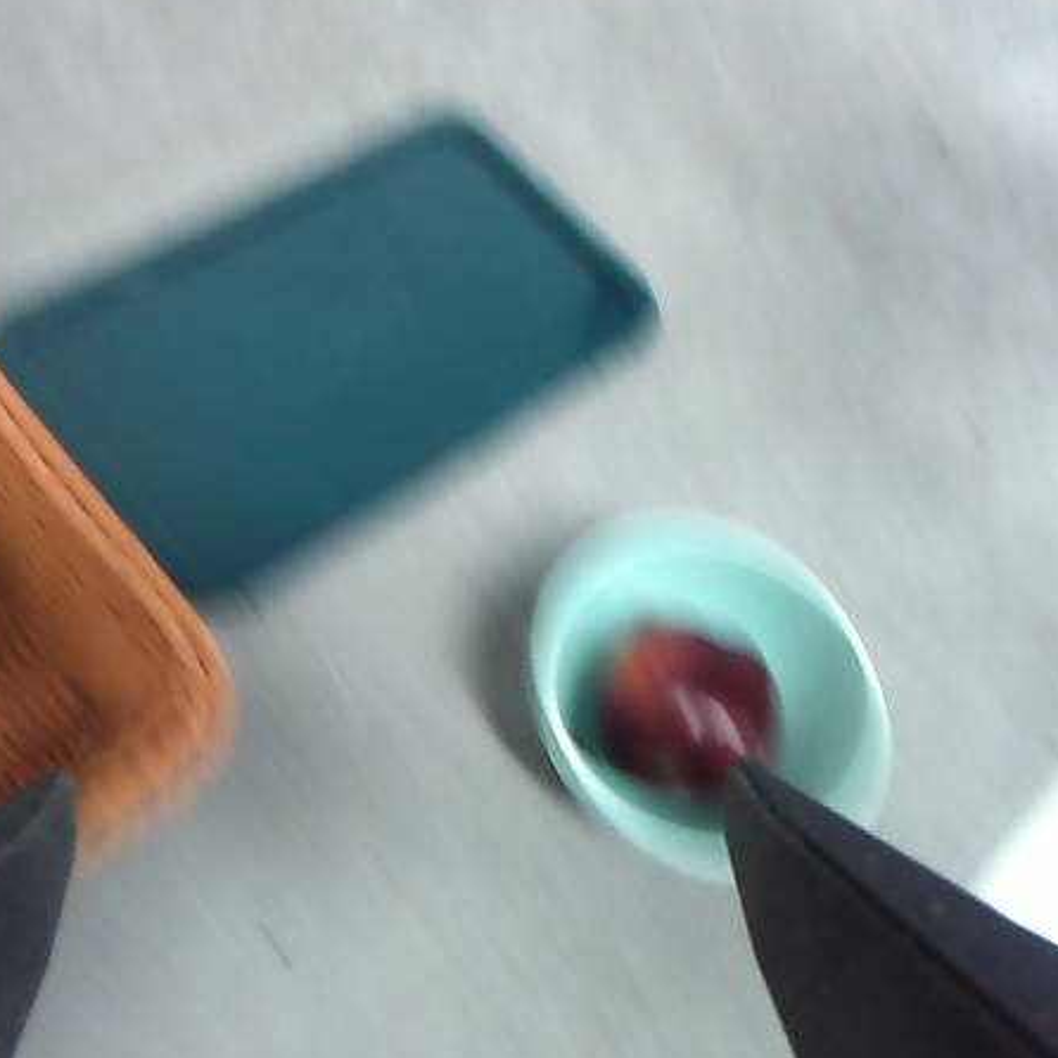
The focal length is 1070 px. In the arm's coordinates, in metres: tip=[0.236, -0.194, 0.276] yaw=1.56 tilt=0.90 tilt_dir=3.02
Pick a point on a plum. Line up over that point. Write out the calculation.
Plum: pixel (686, 705)
Going straight down, the gripper lands at: (298, 1039)
Error right in the image ≈ 0.122 m
Error up in the image ≈ 0.097 m
Image right, in the arm's axes = (cos(yaw), sin(yaw)) = (cos(1.56), sin(1.56)) = (0.011, 1.000)
Image up, in the arm's axes = (-sin(yaw), cos(yaw)) = (-1.000, 0.011)
Move = error right × image right + error up × image up = 0.122 × (0.011, 1.000) + 0.097 × (-1.000, 0.011) = (-0.096, 0.123) m
Goal = tip + move = (0.236, -0.194) + (-0.096, 0.123) = (0.140, -0.071) m
Length of the move = √((-0.096)² + 0.123²) = 0.156 m
Already lined up (within 0.02 m)? 0.156 ≥ 0.02, so no
